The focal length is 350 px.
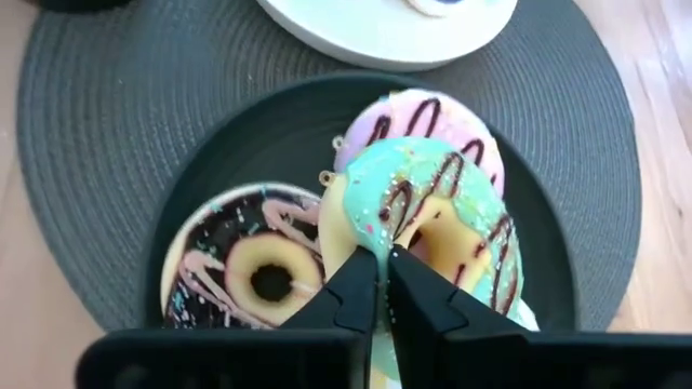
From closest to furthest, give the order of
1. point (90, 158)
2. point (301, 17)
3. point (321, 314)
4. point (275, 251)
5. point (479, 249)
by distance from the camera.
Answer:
point (321, 314) < point (479, 249) < point (275, 251) < point (90, 158) < point (301, 17)

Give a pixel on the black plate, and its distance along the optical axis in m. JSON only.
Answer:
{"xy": [216, 162], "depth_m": 0.154}

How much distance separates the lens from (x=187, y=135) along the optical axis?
0.580 ft

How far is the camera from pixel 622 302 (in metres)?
0.204

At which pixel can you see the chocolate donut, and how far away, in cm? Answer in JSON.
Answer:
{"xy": [254, 269], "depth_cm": 13.0}

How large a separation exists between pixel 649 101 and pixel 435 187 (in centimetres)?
25.5

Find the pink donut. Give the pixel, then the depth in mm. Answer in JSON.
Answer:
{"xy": [426, 113], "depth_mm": 166}

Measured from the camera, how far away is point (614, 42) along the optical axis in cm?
26.9

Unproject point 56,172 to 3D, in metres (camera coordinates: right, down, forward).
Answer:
(-0.134, -0.012, 0.159)

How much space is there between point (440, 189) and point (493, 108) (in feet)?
0.448

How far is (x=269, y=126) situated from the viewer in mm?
169

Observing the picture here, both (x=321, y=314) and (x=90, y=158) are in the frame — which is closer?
(x=321, y=314)

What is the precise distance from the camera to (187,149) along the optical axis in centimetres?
17.5

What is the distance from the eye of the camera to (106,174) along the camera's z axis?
0.163 meters

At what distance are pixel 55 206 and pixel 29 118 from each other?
0.046 metres

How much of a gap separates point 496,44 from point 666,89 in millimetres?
148

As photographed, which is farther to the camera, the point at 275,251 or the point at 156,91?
the point at 156,91

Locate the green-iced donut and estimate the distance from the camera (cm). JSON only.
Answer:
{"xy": [454, 216], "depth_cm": 11.4}

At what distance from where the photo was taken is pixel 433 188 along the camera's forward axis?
11.3 centimetres

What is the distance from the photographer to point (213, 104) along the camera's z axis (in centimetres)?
18.4

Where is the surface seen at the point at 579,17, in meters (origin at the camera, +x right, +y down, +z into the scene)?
(0.177, -0.139, 0.267)
